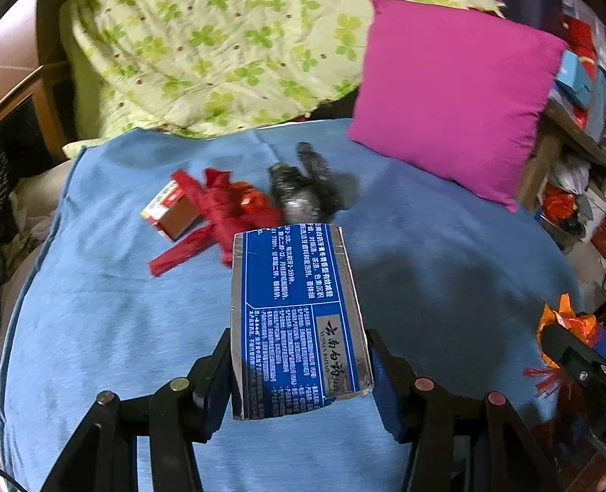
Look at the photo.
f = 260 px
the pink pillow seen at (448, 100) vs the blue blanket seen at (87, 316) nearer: the blue blanket
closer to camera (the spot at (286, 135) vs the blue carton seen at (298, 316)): the blue carton seen at (298, 316)
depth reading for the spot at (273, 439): 15.7 centimetres
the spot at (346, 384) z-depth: 8.8 centimetres
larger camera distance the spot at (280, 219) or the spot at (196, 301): the spot at (280, 219)
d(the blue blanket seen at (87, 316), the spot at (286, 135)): 55.3 centimetres
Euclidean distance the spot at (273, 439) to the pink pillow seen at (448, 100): 50.6 centimetres
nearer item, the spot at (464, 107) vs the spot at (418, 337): the spot at (418, 337)
